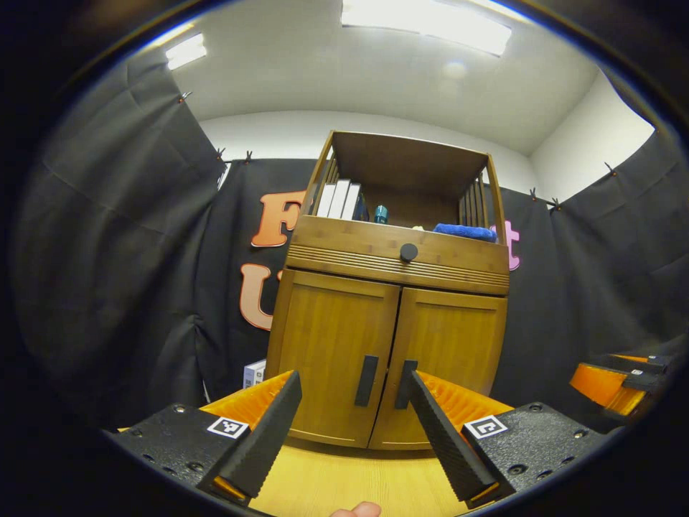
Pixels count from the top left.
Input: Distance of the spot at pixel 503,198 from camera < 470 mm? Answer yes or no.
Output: no
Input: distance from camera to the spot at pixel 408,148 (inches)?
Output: about 29.7 in
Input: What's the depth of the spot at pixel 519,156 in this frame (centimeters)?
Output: about 160.7 cm
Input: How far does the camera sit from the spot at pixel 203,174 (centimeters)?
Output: about 99.1 cm
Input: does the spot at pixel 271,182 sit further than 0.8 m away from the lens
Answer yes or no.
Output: yes
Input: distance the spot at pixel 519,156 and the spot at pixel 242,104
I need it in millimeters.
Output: about 3159 mm
